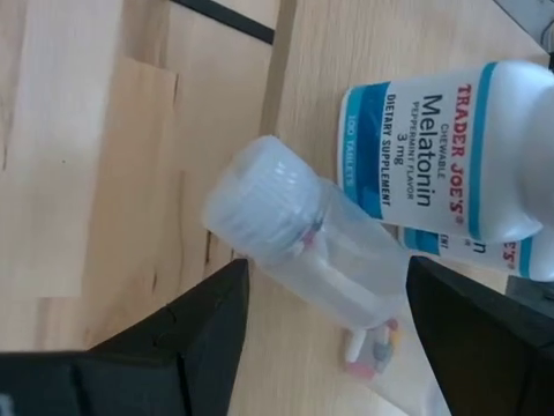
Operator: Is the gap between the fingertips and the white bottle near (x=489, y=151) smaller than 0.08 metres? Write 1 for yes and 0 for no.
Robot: 1
